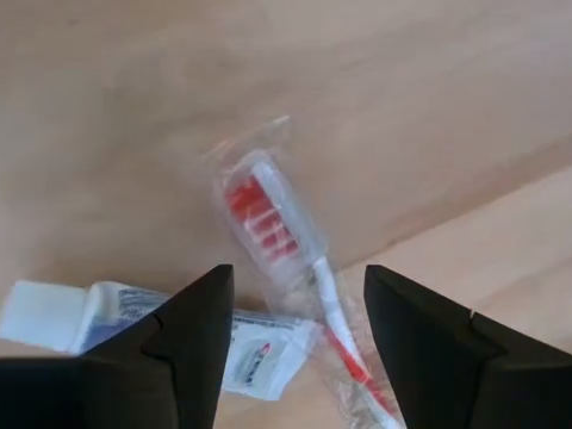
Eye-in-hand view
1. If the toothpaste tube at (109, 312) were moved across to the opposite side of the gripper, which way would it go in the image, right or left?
Right.
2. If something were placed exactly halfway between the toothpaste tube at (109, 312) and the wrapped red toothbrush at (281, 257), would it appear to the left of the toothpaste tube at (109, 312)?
No.
